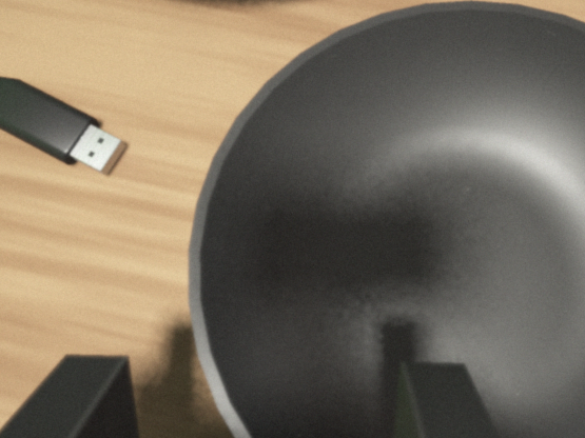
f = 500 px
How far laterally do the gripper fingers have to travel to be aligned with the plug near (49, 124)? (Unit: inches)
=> 3.0 inches left.
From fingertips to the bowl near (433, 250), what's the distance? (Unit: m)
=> ~0.077 metres.
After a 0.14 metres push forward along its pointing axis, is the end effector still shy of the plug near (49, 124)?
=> No.
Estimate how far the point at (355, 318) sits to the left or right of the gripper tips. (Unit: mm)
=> 21 millimetres right.
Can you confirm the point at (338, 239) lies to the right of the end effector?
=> Yes.
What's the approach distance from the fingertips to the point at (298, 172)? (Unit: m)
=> ~0.066 metres.
